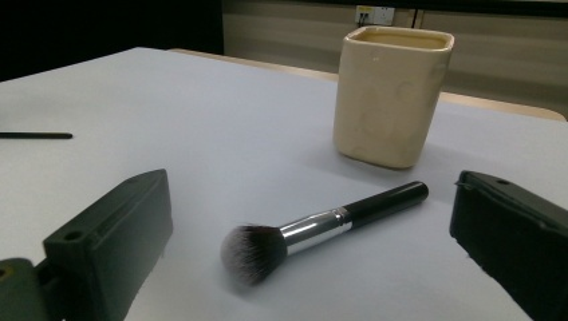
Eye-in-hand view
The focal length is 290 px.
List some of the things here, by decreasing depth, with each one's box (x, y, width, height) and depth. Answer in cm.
white wall socket: [370, 7, 25, 18]; 131.0 cm
thin black stick: [0, 132, 72, 7]; 32.0 cm
beige ceramic cup: [334, 27, 120, 142]; 22.3 cm
black makeup brush: [221, 182, 208, 103]; 16.8 cm

